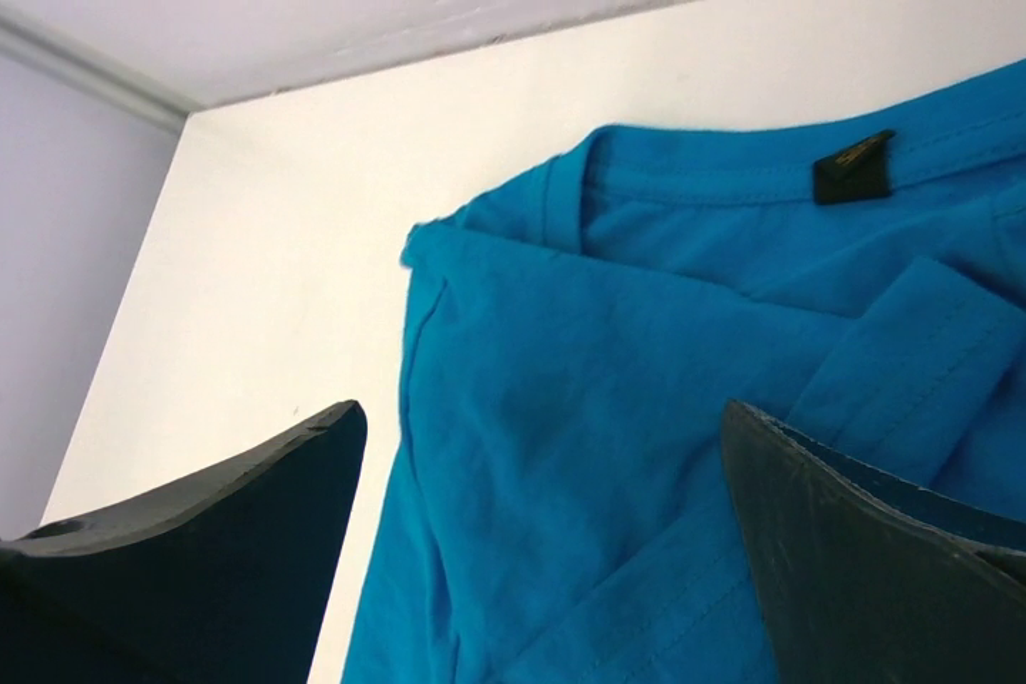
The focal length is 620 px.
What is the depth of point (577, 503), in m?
0.174
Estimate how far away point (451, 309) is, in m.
0.224
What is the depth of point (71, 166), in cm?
52.6
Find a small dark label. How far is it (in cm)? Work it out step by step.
Position in the image: (854, 167)
Opposite edges: (850, 146), (857, 200)
Apparent span = sqrt((857 - 850)^2 + (200 - 146)^2) = 54 px
Real span: about 1.4 cm
Distance from the camera = focal length * real span / apparent span = 620 * 1.4 / 54 = 16.1 cm
